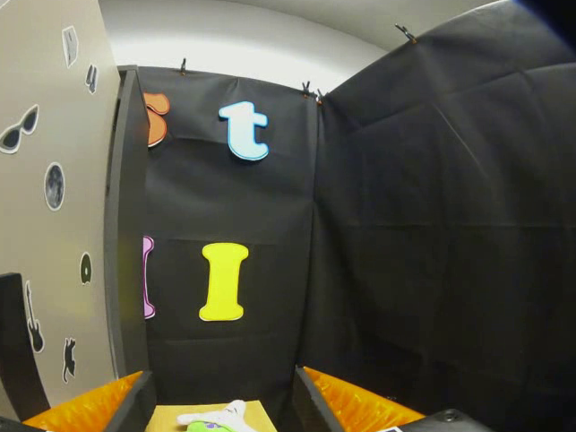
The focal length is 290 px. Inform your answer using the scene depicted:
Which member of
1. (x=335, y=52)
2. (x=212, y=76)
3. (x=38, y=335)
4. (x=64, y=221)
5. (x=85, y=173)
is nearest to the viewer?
(x=38, y=335)

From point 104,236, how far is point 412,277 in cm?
70.8

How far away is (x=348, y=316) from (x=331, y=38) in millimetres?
1646

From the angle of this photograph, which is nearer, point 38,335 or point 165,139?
point 38,335

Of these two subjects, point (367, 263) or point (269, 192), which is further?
point (269, 192)

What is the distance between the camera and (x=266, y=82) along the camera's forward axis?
113.3 centimetres

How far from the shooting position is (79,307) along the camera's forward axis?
22.9cm

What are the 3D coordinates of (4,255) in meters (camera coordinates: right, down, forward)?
(-0.164, 0.022, 0.105)

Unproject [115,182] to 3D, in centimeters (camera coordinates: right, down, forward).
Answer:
(-24.9, -6.3, 36.4)

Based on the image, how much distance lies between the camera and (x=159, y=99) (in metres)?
0.885

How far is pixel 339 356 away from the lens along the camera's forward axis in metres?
0.920

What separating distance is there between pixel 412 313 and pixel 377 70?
2.762 feet

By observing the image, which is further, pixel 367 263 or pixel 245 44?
pixel 245 44

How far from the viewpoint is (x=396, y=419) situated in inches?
3.16

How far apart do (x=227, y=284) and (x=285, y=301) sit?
0.258 m

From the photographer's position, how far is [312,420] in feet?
0.323

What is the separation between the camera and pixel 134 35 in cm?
86.3

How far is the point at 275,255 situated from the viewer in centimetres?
107.8

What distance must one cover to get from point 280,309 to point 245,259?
27.9 centimetres

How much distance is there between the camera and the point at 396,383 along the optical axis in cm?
64.8

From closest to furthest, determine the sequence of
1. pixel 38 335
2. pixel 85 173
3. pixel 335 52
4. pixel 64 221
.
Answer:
pixel 38 335 → pixel 64 221 → pixel 85 173 → pixel 335 52

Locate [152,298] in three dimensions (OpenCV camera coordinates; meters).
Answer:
(-0.444, 0.313, 0.840)

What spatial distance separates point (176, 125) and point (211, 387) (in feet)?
3.772
